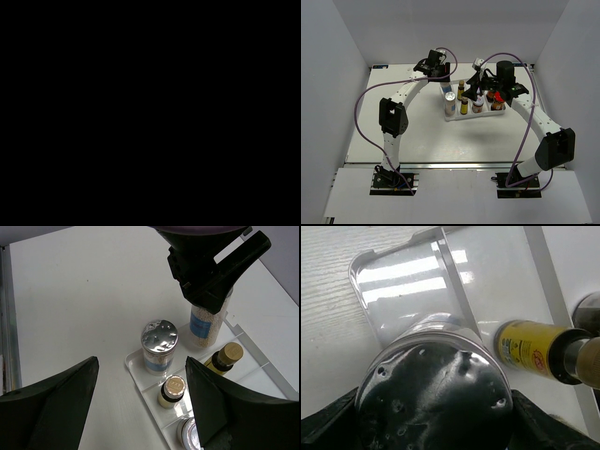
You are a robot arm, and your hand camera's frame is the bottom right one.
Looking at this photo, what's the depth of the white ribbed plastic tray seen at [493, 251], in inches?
11.9 in.
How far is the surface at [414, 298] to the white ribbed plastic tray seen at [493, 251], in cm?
8.3 cm.
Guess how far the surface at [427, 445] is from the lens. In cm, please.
11.9 cm.
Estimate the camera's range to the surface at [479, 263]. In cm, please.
30.1 cm.
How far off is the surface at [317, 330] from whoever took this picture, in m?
0.280 m.
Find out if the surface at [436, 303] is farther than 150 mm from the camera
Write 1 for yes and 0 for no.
1
